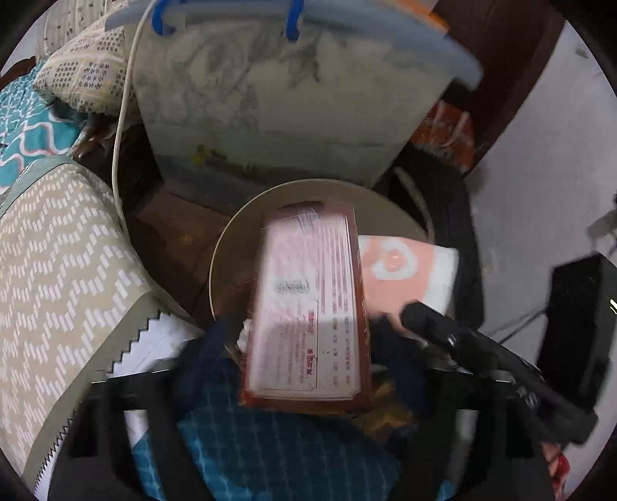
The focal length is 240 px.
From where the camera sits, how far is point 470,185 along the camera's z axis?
0.797 metres

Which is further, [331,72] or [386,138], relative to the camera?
[386,138]

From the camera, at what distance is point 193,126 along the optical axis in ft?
0.855

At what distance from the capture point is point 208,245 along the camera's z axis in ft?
1.328

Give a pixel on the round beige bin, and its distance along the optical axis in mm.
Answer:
(231, 247), 188 mm

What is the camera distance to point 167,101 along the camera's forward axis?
0.743 feet

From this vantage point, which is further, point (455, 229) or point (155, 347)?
point (455, 229)

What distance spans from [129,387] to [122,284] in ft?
0.315

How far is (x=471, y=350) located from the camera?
90mm

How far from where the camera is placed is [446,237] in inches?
20.10

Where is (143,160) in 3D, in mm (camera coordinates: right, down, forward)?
(-324, -199, 370)

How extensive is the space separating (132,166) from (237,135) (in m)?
0.262

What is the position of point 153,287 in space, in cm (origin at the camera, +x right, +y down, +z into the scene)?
(-10.3, 1.9, 13.8)

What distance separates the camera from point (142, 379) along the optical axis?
0.207ft

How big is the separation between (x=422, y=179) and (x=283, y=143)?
52.4 centimetres

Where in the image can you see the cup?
(405, 266)

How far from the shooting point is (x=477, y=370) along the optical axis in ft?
0.263

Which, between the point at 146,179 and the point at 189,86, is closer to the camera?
the point at 189,86

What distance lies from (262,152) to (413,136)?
2.480 ft

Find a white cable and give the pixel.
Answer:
(120, 131)

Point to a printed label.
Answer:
[309, 308]
